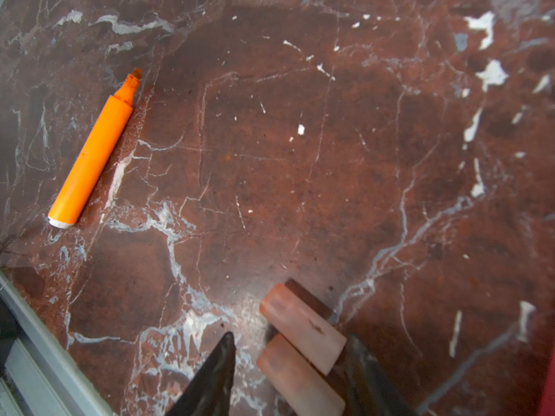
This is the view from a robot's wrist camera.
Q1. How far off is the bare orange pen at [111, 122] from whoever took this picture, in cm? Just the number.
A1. 17.0

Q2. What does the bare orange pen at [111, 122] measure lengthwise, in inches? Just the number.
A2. 5.0

